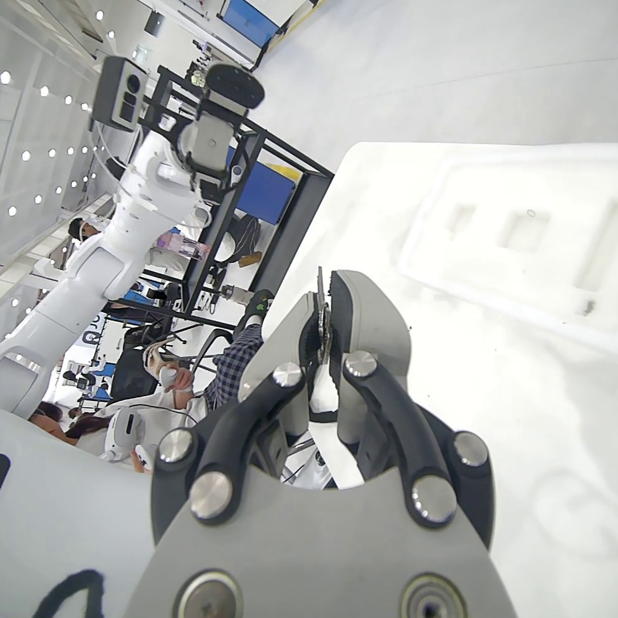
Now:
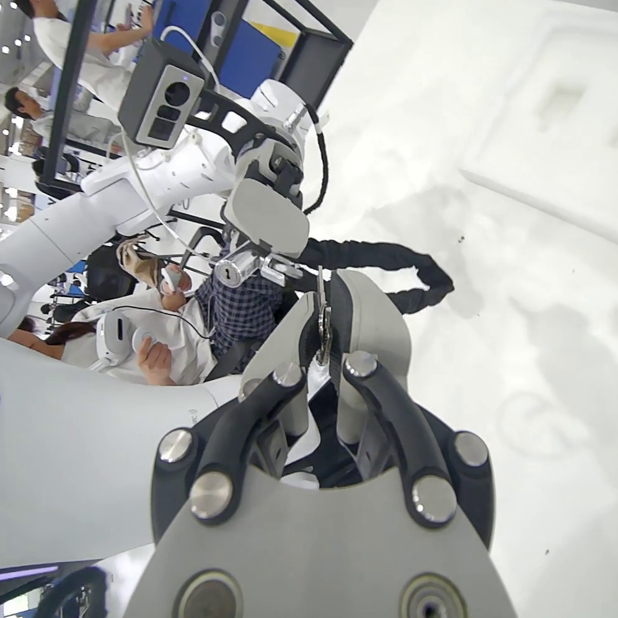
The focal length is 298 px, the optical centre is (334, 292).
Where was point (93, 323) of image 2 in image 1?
[108, 419]
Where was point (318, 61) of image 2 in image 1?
[315, 193]
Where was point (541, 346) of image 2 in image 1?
[479, 420]
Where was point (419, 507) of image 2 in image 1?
on the gripper
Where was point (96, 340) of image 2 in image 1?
[107, 434]
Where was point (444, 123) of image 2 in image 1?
[391, 237]
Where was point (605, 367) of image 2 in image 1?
[534, 437]
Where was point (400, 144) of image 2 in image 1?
[363, 255]
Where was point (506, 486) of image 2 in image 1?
hidden
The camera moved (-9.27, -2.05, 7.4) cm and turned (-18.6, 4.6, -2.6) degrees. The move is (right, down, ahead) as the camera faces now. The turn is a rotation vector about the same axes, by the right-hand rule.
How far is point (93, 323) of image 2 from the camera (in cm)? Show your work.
Match in image 1: (108, 419)
Lens distortion: too large to triangulate
Depth by eye ~ 84.6 cm
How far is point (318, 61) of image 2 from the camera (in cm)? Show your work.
Match in image 1: (315, 193)
Lens distortion: too large to triangulate
Depth by eye ~ 96.8 cm
